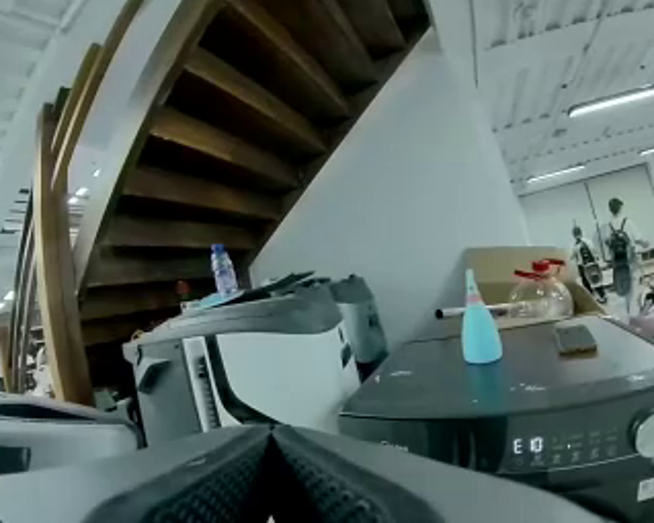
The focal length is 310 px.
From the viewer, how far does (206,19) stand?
0.846m

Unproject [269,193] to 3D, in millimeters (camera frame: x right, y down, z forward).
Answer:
(-388, -469, 2083)

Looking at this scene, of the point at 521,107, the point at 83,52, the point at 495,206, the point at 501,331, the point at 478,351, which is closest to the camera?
the point at 478,351

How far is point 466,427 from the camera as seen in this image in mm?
414

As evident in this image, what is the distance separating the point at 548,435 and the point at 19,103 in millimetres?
2663

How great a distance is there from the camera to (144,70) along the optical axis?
0.950 m

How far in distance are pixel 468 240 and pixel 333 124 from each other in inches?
43.87

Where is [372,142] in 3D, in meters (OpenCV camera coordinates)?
(0.300, -0.762, 1.947)

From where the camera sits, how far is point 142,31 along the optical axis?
1060 mm

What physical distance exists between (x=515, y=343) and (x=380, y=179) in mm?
1427

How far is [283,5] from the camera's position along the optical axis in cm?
110.6

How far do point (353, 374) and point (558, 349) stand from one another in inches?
23.49

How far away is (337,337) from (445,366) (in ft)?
1.118

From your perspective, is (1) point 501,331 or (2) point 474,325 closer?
(2) point 474,325

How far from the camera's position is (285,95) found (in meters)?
1.535

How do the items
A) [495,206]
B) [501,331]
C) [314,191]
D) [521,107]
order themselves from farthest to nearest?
1. [521,107]
2. [314,191]
3. [495,206]
4. [501,331]

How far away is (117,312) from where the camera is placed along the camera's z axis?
62.92 inches

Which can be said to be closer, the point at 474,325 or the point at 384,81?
the point at 474,325

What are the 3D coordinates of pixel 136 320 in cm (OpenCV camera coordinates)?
(-126.9, 39.9, 181.2)

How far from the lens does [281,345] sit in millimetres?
759

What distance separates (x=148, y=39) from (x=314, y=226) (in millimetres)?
1442

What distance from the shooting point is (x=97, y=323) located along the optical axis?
159.1 cm

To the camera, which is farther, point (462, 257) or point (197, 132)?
point (462, 257)
